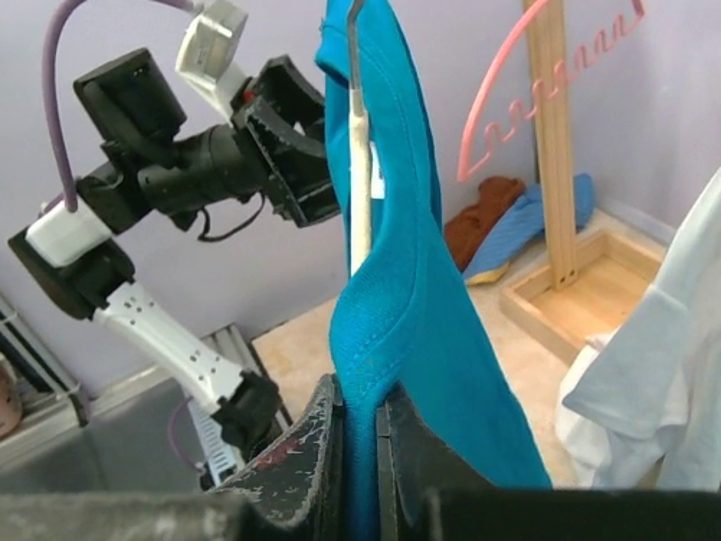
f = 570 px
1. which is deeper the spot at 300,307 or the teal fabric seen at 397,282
the spot at 300,307
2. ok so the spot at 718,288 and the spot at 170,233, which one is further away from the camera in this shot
the spot at 170,233
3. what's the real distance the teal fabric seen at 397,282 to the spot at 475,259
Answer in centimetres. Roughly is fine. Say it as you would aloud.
eighty-nine centimetres
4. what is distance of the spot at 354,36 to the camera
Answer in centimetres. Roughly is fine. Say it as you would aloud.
fifteen centimetres
